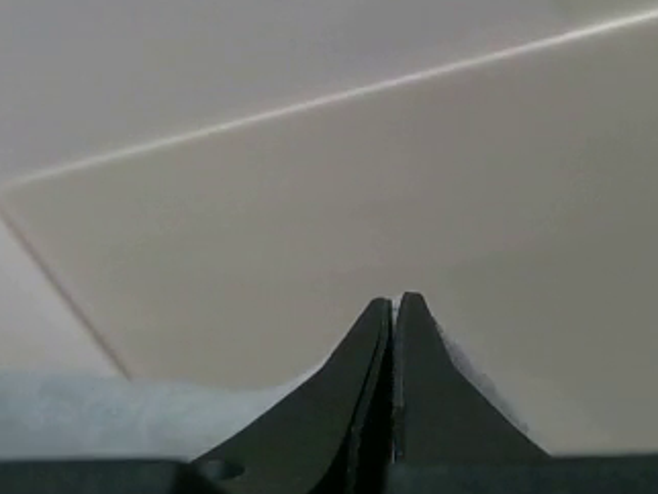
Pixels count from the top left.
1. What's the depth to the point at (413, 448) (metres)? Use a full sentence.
Measured from the camera, the point at (413, 448) is 0.081 m away.
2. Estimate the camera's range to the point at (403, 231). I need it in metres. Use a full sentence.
In this image, the depth of the point at (403, 231) is roughly 0.640 m.
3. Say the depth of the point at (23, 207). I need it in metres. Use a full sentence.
Looking through the camera, the point at (23, 207) is about 0.879 m away.
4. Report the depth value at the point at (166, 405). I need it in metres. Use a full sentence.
The image puts the point at (166, 405) at a depth of 0.374 m.
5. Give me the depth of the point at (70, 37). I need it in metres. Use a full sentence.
In camera coordinates, the point at (70, 37) has a depth of 0.685 m.
